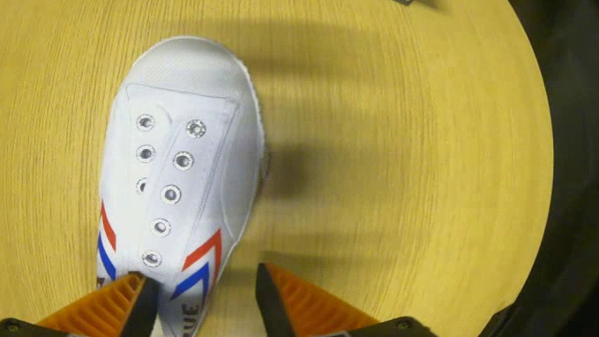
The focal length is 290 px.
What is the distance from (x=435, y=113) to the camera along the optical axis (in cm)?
22.0

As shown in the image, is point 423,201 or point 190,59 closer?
point 190,59

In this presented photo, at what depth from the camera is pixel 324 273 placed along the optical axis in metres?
0.201

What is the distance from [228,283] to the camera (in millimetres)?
185

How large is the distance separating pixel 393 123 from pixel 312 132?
0.066m

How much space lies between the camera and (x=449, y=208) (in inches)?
8.84

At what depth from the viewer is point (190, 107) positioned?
0.129m

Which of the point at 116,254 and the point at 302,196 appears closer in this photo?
the point at 116,254

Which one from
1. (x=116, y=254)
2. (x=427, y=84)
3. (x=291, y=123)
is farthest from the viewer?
(x=427, y=84)

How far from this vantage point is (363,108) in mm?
204

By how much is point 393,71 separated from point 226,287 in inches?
8.68

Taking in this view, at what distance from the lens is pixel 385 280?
0.696 feet

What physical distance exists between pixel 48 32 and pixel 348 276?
337 millimetres

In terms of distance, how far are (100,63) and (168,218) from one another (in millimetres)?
146

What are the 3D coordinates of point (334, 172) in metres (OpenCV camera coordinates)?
(0.025, 0.003, 0.200)

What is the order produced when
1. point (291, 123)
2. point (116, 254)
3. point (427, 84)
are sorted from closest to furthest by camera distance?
point (116, 254) → point (291, 123) → point (427, 84)

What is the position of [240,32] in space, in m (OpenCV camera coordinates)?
(-0.036, -0.112, 0.183)

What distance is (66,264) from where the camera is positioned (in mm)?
158

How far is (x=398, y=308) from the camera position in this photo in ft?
0.714

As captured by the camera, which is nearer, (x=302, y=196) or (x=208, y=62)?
(x=208, y=62)

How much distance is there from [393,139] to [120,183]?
0.184 m

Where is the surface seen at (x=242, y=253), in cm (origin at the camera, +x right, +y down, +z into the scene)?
(-3.6, 6.7, 18.6)

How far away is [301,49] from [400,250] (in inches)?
7.37
